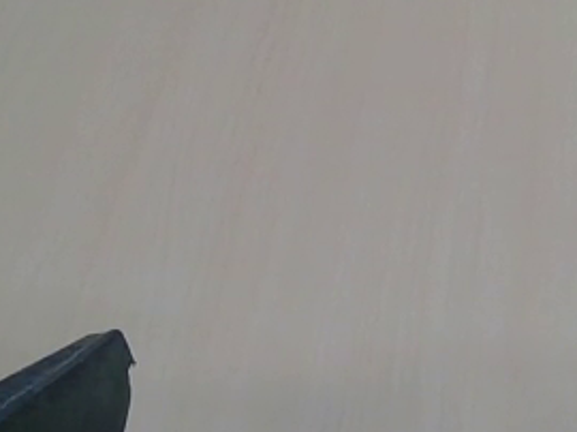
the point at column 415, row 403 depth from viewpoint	22.3 cm
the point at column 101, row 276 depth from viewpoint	25.7 cm
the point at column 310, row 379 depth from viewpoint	23.0 cm
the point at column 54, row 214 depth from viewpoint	27.2 cm
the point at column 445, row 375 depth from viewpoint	22.6 cm
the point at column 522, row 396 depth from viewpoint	22.0 cm
